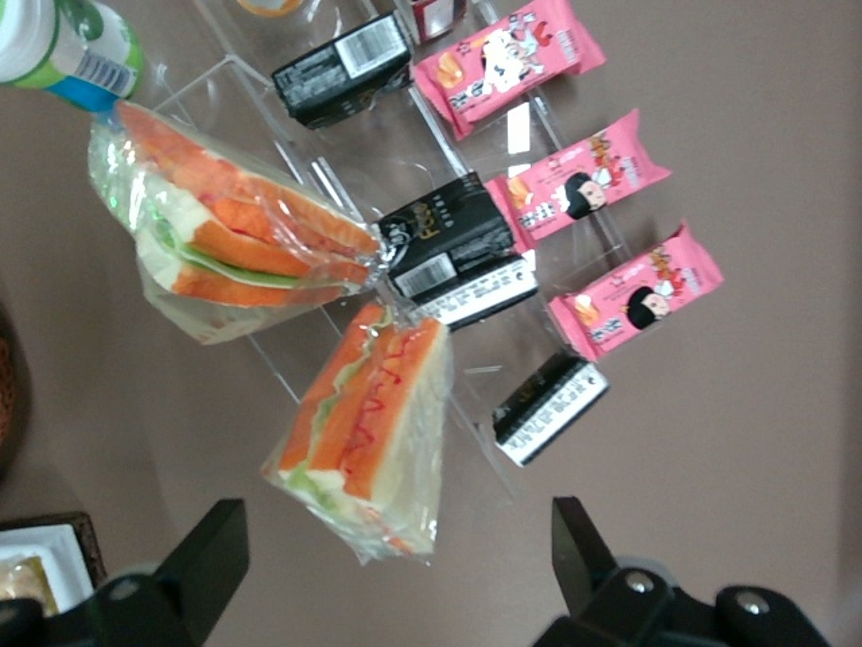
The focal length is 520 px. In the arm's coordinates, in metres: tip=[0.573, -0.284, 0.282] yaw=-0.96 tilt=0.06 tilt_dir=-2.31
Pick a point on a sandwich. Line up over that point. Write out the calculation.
Sandwich: at (371, 429)
Going straight down, the gripper lands at: (411, 426)
Offset right in the picture: about -0.016 m
Offset up in the picture: about 0.001 m
Picture right, in the arm's axes = (cos(yaw), sin(yaw)) = (cos(-0.96), sin(-0.96)) = (0.574, -0.819)
Picture up, in the arm's axes = (-sin(yaw), cos(yaw)) = (0.819, 0.574)
Move = offset right * picture right + offset up * picture up = -0.016 * (0.574, -0.819) + 0.001 * (0.819, 0.574) = (-0.008, 0.014) m
Goal = tip + move = (0.573, -0.284) + (-0.008, 0.014) = (0.565, -0.270) m
Length of the move = sqrt((-0.008)^2 + 0.014^2) = 0.016 m
Lined up before the move (within 0.02 m)? 0.016 < 0.02, so yes
